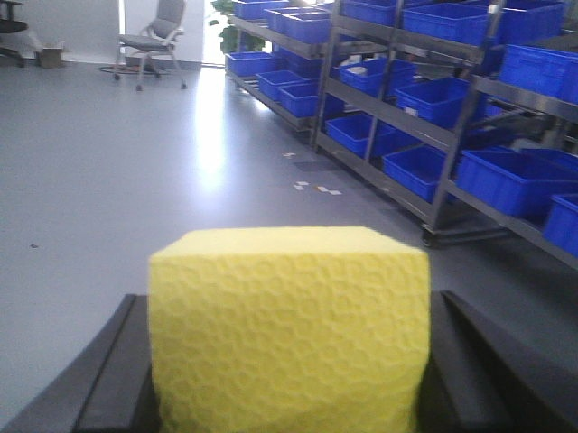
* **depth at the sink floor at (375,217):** Not in frame.
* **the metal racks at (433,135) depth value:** 2.29 metres.
